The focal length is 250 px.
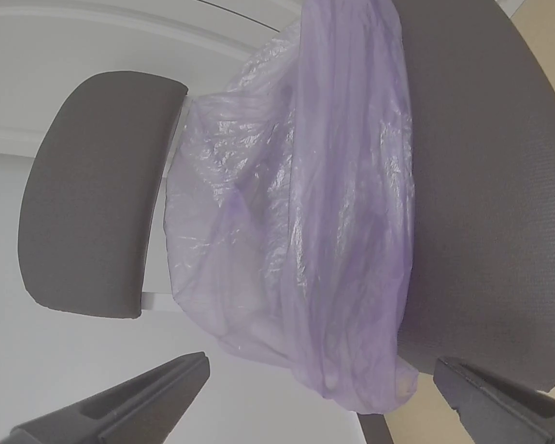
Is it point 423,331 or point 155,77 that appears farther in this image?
point 155,77

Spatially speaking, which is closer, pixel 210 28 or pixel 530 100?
pixel 530 100

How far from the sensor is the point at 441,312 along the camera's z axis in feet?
0.356

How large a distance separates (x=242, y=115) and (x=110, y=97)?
10.98 inches

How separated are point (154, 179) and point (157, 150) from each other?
48mm

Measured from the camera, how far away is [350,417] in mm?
537

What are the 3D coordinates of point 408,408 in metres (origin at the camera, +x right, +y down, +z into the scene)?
(0.336, 0.504, 0.507)

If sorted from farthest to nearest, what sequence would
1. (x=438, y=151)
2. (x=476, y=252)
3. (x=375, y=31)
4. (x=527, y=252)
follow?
1. (x=375, y=31)
2. (x=438, y=151)
3. (x=476, y=252)
4. (x=527, y=252)

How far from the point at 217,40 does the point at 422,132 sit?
0.433 meters

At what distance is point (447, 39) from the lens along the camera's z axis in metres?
0.125

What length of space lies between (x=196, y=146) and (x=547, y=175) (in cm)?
28.0

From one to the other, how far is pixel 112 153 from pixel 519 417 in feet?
1.473

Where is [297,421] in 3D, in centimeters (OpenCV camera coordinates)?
(3.0, 45.6, 47.5)

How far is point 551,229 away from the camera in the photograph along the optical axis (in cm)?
6.7

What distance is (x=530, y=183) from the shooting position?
7.8 centimetres

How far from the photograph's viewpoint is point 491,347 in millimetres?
80

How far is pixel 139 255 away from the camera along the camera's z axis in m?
0.322

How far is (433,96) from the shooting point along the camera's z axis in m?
0.131

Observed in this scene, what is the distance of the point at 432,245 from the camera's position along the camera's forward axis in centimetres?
11.9

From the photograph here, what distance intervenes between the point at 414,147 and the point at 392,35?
98mm

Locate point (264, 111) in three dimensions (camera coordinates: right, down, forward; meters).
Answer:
(-0.015, -0.109, 0.240)

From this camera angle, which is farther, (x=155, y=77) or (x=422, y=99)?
(x=155, y=77)

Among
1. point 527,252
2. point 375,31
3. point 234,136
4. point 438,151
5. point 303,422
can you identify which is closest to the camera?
point 527,252
